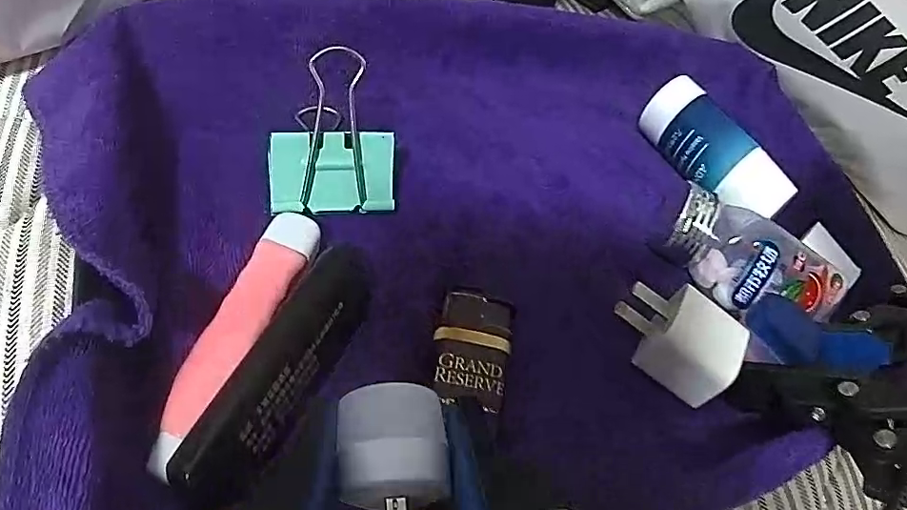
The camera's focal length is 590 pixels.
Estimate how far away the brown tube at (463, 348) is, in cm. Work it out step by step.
Real span ≈ 2.2 cm
Edge pixels: (434, 344), (510, 356)
Apparent span = √((510 - 434)² + (356 - 344)²) = 77 px
Depth = focal length × real span / apparent span = 590 × 2.2 / 77 = 16.9 cm
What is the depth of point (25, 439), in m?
0.103
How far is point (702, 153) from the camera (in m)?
0.224
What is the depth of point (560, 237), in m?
0.208
